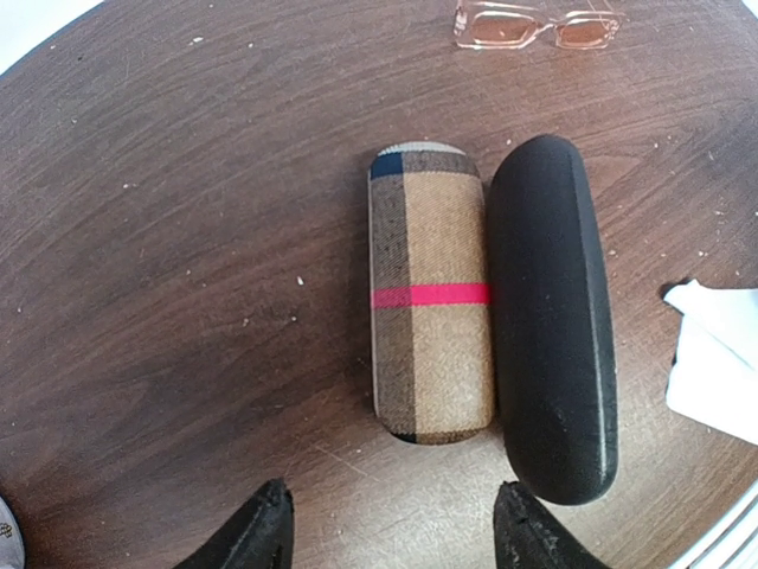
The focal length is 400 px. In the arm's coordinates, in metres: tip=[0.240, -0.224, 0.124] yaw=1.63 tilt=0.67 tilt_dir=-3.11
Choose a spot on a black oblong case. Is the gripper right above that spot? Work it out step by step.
Black oblong case: at (551, 307)
Spot straight below the gripper: (388, 446)
Gap right in the picture ≈ 0.060 m
Gap up in the picture ≈ 0.060 m
Picture right, in the arm's axes = (cos(yaw), sin(yaw)) = (cos(1.63), sin(1.63)) = (-0.059, 0.998)
Picture up, in the arm's axes = (-sin(yaw), cos(yaw)) = (-0.998, -0.059)
Move = gap right × picture right + gap up × picture up = 0.060 × (-0.059, 0.998) + 0.060 × (-0.998, -0.059) = (-0.063, 0.056) m
New position = tip + move = (0.240, -0.224) + (-0.063, 0.056) = (0.177, -0.168) m
Distance to move = √((-0.063)² + 0.056²) = 0.084 m
Lined up (within 0.02 m)? 0.084 ≥ 0.02, so no
